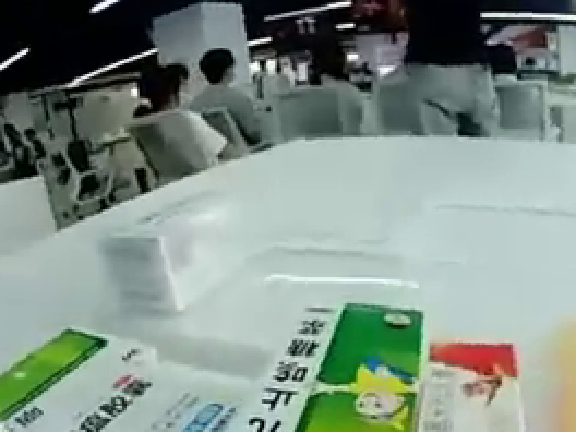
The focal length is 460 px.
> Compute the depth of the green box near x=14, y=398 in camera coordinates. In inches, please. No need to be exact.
About 7 in from the camera.
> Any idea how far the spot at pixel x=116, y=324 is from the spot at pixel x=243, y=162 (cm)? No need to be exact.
The distance is about 72 cm.
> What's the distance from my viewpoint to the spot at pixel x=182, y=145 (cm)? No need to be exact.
183 cm, roughly.
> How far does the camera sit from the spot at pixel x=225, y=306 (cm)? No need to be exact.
Somewhere near 33 cm.
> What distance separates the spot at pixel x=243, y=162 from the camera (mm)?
Looks like 1021 mm.
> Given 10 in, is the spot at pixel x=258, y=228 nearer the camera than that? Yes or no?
no
